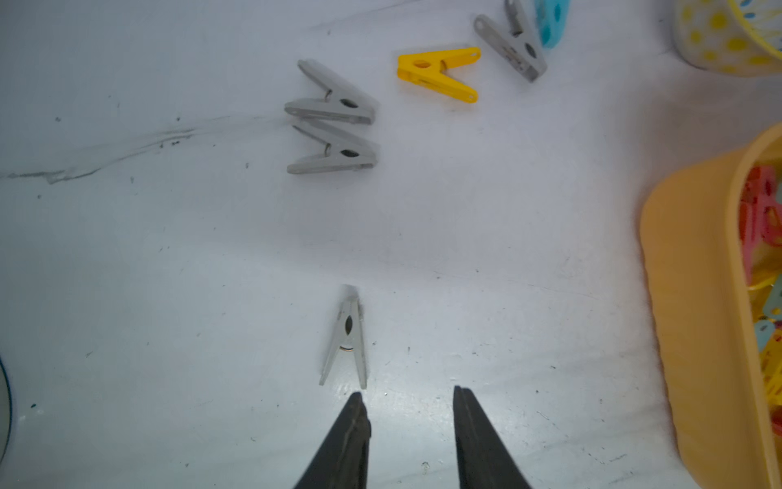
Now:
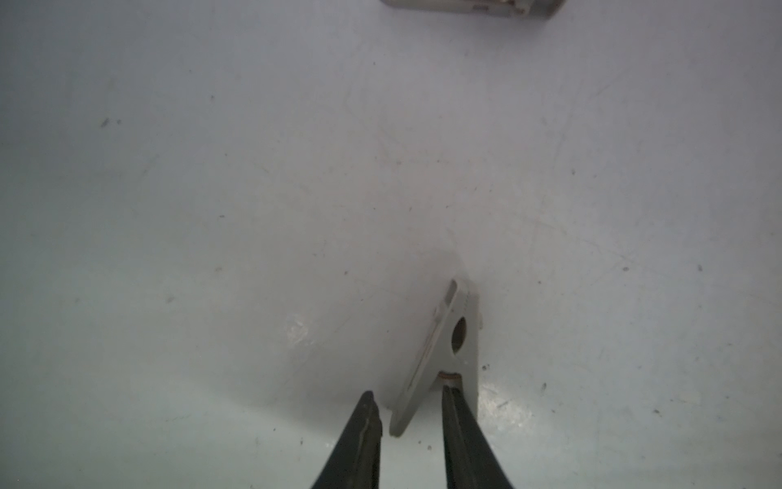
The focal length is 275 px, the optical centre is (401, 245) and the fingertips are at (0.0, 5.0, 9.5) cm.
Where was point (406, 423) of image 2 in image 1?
[326, 377]
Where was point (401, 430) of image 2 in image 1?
[324, 381]
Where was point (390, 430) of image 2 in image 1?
[319, 384]
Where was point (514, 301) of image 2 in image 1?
[381, 304]
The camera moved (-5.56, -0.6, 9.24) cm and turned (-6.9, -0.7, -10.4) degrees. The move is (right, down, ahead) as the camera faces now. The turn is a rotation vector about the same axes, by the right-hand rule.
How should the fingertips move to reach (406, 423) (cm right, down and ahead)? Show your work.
Same point in image 1: (326, 377)
Lens distortion: small
Without the rotation = (326, 377) rotated by (6.9, 0.7, 10.4) degrees = (314, 324)
Parallax in y = 324 - 423 = -99 px
Pixels from centre = 324 - 245 = 79 px
Depth = (focal length * move down - pixels from centre * move ahead) / parallax = (275 * (-0.6) - 79 * 9.24) / (-99) = (-165 - 729.96) / (-99) = -894.96 / (-99) = 9.0 cm
Right of the camera ≈ 0.1 cm
Down from the camera ≈ 5.5 cm
From the fingertips = (right, down, depth) - fingertips = (0.1, 5.5, 9.0) - (0.0, 5.0, 9.5) = (0.1, 0.5, -0.5) cm
Between the fingers? yes
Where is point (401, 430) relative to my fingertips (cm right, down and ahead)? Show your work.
Same point in image 1: (324, 381)
Lens distortion: small
Without the rotation = (324, 381) rotated by (6.9, 0.7, 10.4) degrees = (312, 327)
Parallax in y = 327 - 430 = -103 px
Pixels from centre = 327 - 245 = 82 px
Depth = (focal length * move down - pixels from centre * move ahead) / parallax = (275 * (-0.6) - 82 * 9.24) / (-103) = (-165 - 757.68) / (-103) = -922.68 / (-103) = 9.0 cm
Right of the camera ≈ 0.0 cm
Down from the camera ≈ 5.7 cm
From the fingertips = (right, down, depth) - fingertips = (0.0, 5.7, 9.0) - (0.0, 5.0, 9.5) = (0.0, 0.7, -0.5) cm
Between the fingers? yes
